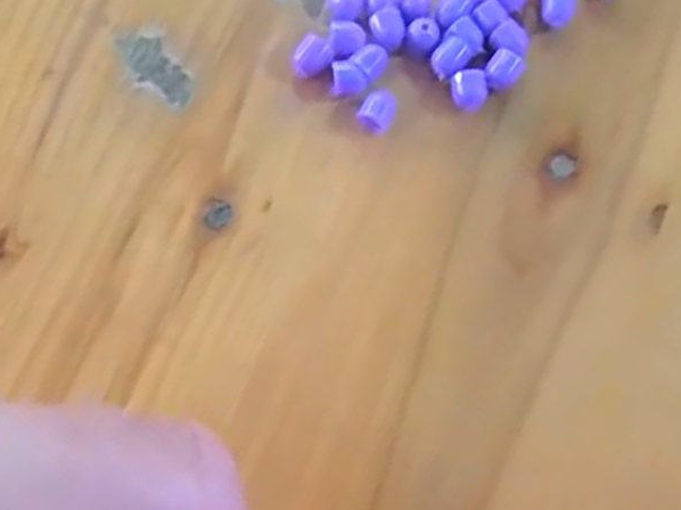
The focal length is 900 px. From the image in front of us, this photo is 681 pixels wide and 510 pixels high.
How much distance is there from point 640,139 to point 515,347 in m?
0.06

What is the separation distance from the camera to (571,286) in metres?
0.21

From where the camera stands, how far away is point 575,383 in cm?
20.8

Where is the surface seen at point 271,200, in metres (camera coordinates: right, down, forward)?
(-0.017, -0.013, 0.215)

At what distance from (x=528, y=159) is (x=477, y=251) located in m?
0.03

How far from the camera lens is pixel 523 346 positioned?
0.687 feet

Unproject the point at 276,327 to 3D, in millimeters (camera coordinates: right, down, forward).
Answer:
(-15, 17, 208)

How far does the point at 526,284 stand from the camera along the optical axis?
214mm

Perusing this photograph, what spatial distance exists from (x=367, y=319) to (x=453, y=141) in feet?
0.16

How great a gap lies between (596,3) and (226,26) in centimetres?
9.5

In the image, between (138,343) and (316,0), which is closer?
(138,343)

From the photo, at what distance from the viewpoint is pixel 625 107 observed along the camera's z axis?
0.741 feet

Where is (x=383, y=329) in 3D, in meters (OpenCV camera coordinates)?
(0.010, 0.017, 0.209)

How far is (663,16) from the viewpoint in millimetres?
234

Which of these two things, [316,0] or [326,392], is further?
[316,0]

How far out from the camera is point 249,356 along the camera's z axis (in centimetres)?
20.6

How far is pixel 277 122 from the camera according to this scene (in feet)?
0.72

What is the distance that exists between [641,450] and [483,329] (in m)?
0.04

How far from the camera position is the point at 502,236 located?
217mm

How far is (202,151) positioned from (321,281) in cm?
4.3

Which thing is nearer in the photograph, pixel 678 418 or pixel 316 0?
pixel 678 418
